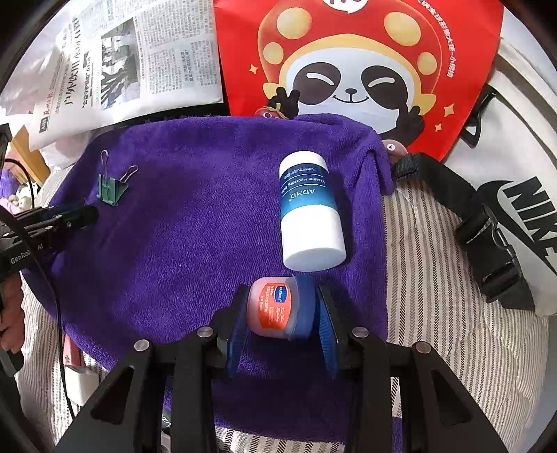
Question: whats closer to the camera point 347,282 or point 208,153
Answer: point 347,282

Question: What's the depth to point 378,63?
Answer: about 0.11 m

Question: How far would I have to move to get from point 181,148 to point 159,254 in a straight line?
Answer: about 0.11 m

